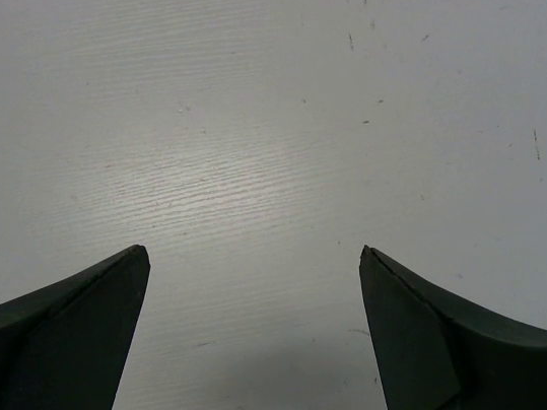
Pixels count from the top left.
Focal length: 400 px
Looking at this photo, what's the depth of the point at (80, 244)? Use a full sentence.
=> Judging by eye, the point at (80, 244) is 28.7 cm from the camera.
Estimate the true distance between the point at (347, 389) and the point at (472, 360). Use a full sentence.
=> Taking depth into account, the point at (347, 389) and the point at (472, 360) are 24.2 cm apart.
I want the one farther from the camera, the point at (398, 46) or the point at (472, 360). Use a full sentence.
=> From the camera's viewpoint, the farther of the point at (398, 46) and the point at (472, 360) is the point at (398, 46).
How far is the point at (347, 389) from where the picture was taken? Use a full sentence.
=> The scene depth at the point at (347, 389) is 28.5 cm.
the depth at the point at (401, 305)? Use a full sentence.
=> The z-distance from the camera to the point at (401, 305) is 10.4 cm.
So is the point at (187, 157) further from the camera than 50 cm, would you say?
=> No.
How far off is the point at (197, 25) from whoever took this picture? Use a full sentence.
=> From the lens, the point at (197, 25) is about 31.9 cm away.
